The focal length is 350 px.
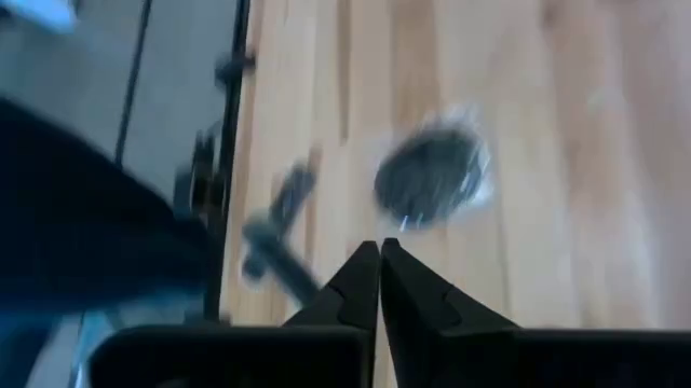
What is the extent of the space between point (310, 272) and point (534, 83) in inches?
9.97

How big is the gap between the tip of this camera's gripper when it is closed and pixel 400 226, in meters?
0.199

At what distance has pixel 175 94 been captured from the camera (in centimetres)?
169.5

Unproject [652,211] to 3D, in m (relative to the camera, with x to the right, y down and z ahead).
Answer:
(0.211, 0.012, 0.239)

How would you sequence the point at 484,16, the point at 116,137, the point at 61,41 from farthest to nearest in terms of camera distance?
the point at 61,41 → the point at 116,137 → the point at 484,16

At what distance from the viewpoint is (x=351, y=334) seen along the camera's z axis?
1.39 inches

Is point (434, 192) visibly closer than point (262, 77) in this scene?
Yes

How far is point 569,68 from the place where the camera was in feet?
0.921

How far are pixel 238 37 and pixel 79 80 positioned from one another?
2266 millimetres

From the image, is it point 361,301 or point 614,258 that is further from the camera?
point 614,258

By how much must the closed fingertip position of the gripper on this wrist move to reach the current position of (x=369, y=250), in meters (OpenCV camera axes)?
(-0.004, -0.003, -0.011)

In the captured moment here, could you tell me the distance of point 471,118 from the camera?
0.302 m

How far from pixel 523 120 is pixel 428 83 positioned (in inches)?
3.54

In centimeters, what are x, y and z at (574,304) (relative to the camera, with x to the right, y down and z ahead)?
(16.1, 7.7, 24.3)

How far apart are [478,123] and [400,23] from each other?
138mm

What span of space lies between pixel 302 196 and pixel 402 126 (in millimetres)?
117

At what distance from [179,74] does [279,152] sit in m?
1.624

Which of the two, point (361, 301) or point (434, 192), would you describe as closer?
point (361, 301)

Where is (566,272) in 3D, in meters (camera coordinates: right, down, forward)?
(0.159, 0.056, 0.250)

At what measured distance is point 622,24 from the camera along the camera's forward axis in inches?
10.74

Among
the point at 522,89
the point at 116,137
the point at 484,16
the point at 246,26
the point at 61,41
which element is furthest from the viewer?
the point at 61,41

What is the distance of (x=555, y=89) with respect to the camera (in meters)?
0.281

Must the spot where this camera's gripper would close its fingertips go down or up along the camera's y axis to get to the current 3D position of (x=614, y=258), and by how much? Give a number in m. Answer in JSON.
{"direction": "down", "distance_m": 0.026}

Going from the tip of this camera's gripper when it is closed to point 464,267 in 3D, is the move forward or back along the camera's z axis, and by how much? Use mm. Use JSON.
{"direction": "forward", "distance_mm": 167}

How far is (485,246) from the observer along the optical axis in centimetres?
27.4

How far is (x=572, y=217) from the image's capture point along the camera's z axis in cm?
25.6

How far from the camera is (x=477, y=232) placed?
10.97 inches
